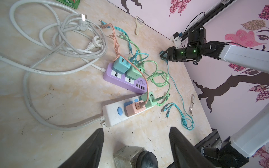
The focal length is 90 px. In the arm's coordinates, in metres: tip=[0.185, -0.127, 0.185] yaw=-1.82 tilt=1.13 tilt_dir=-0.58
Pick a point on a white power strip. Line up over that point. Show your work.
White power strip: pixel (112, 114)
Spot straight below the gripper: (92, 139)
Error right in the image ≈ 0.030 m
Error up in the image ≈ 0.049 m
Image right, in the arm's axes = (cos(yaw), sin(yaw)) = (cos(-1.82), sin(-1.82)) = (-0.247, -0.969)
Image up, in the arm's axes = (-sin(yaw), cos(yaw)) = (0.969, -0.247)
Move = error right × image right + error up × image up = 0.030 × (-0.247, -0.969) + 0.049 × (0.969, -0.247) = (0.040, -0.041) m
Target = tip + move = (0.185, -0.127) + (0.040, -0.041) = (0.225, -0.168) m
Distance to move = √(0.040² + (-0.041)²) = 0.057 m
Lined up already (within 0.02 m)? 0.057 ≥ 0.02, so no
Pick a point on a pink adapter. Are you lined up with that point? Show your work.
Pink adapter: pixel (134, 109)
Spot straight below the gripper: (92, 139)
Error right in the image ≈ 0.071 m
Error up in the image ≈ 0.059 m
Image right, in the arm's axes = (cos(yaw), sin(yaw)) = (cos(-1.82), sin(-1.82)) = (-0.247, -0.969)
Image up, in the arm's axes = (-sin(yaw), cos(yaw)) = (0.969, -0.247)
Move = error right × image right + error up × image up = 0.071 × (-0.247, -0.969) + 0.059 × (0.969, -0.247) = (0.040, -0.083) m
Target = tip + move = (0.185, -0.127) + (0.040, -0.083) = (0.225, -0.210) m
Distance to move = √(0.040² + (-0.083)²) = 0.092 m
Lined up (within 0.02 m)? 0.092 ≥ 0.02, so no
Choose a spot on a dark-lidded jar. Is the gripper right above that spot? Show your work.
Dark-lidded jar: pixel (131, 157)
Spot straight below the gripper: (92, 139)
Error right in the image ≈ 0.060 m
Error up in the image ≈ -0.029 m
Image right, in the arm's axes = (cos(yaw), sin(yaw)) = (cos(-1.82), sin(-1.82)) = (-0.247, -0.969)
Image up, in the arm's axes = (-sin(yaw), cos(yaw)) = (0.969, -0.247)
Move = error right × image right + error up × image up = 0.060 × (-0.247, -0.969) + (-0.029) × (0.969, -0.247) = (-0.043, -0.051) m
Target = tip + move = (0.185, -0.127) + (-0.043, -0.051) = (0.142, -0.178) m
Distance to move = √((-0.043)² + (-0.051)²) = 0.067 m
Lined up (within 0.02 m)? 0.067 ≥ 0.02, so no
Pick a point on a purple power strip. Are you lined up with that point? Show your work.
Purple power strip: pixel (128, 86)
Spot straight below the gripper: (92, 139)
Error right in the image ≈ 0.078 m
Error up in the image ≈ 0.144 m
Image right, in the arm's axes = (cos(yaw), sin(yaw)) = (cos(-1.82), sin(-1.82)) = (-0.247, -0.969)
Image up, in the arm's axes = (-sin(yaw), cos(yaw)) = (0.969, -0.247)
Move = error right × image right + error up × image up = 0.078 × (-0.247, -0.969) + 0.144 × (0.969, -0.247) = (0.120, -0.111) m
Target = tip + move = (0.185, -0.127) + (0.120, -0.111) = (0.305, -0.238) m
Distance to move = √(0.120² + (-0.111)²) = 0.163 m
Lined up (within 0.02 m)? 0.163 ≥ 0.02, so no
